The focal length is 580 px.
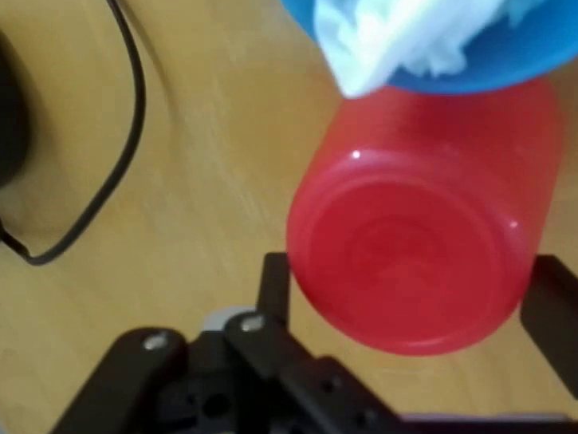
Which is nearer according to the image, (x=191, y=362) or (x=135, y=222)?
(x=191, y=362)

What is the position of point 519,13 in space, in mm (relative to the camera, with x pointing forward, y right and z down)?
(112, 44, -39)

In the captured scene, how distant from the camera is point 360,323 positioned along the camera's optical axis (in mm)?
145

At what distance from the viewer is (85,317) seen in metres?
0.31

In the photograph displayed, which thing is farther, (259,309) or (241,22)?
(241,22)

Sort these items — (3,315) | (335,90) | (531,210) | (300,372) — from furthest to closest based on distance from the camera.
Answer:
(3,315) → (335,90) → (531,210) → (300,372)

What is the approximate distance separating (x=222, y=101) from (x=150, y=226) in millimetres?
75

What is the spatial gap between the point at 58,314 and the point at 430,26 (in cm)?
27.5

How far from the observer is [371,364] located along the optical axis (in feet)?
0.84

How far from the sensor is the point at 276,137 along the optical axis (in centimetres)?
22.1

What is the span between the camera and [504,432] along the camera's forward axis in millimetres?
92

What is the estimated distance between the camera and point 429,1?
103 millimetres

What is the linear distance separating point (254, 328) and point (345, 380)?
2.9cm

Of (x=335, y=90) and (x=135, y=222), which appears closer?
(x=335, y=90)

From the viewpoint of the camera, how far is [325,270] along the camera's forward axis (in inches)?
5.56

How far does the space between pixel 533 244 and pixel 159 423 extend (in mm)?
87

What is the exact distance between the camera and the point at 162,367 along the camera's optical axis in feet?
0.35

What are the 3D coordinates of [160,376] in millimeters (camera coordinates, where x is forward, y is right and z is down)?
(104, -23, 28)

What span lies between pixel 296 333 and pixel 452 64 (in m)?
0.17

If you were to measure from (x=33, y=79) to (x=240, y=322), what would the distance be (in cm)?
18.0

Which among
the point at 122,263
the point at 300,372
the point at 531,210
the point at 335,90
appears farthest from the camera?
the point at 122,263

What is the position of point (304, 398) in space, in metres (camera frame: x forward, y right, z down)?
(0.090, 0.002, 0.028)

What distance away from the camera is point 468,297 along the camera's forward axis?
13.1 centimetres
